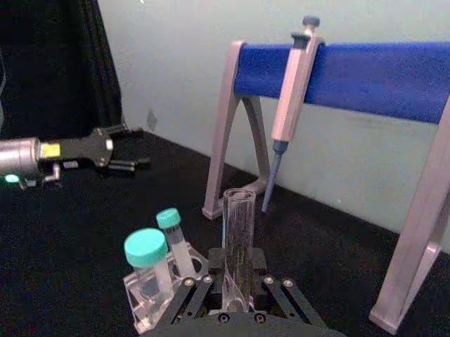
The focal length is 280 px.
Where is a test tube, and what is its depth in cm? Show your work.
Position in the image: (240, 275)
Opposite edges: (225, 250), (251, 251)
Size in the image = √((251 − 225)² + (251 − 250)²) = 26 px
Actual size ≈ 1.3 cm
Depth = focal length × actual size / size in the image = 280 × 1.3 / 26 = 14.0 cm
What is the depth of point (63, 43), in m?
0.874
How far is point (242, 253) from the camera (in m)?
0.142
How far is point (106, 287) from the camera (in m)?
0.348
